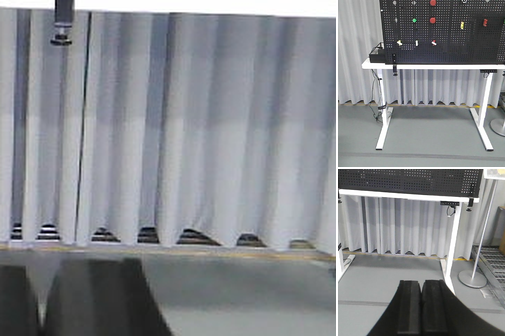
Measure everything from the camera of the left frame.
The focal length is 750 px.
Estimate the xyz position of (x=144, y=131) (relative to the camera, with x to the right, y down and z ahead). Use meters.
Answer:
(-0.063, -0.097, 2.050)

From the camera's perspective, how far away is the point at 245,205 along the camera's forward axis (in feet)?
7.257

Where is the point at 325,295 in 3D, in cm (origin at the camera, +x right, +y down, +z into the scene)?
(40.0, 32.7, 207.8)

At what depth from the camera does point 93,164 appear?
2044mm

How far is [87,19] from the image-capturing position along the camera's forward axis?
1.868 metres

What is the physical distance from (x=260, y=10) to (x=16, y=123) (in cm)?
91.9

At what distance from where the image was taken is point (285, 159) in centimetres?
213.3

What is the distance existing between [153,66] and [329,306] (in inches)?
29.62

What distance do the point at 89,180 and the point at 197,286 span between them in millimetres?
394

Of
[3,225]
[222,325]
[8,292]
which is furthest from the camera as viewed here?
[3,225]

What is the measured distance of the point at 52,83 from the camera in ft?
6.365

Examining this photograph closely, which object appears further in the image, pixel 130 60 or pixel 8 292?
pixel 130 60

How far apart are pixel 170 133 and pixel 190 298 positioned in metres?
0.431

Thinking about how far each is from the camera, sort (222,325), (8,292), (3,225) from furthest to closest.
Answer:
(3,225)
(222,325)
(8,292)

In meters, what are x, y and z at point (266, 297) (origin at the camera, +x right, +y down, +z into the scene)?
(0.246, 0.329, 2.031)

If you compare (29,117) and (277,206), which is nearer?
(29,117)

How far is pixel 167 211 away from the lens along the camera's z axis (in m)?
2.126

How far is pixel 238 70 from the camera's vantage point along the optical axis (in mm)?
2017

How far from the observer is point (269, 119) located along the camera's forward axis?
2122 mm

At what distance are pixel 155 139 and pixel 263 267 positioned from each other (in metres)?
0.463

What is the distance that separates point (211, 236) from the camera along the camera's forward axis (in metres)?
2.217

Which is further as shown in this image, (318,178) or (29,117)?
(318,178)

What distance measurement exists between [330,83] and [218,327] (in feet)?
2.361
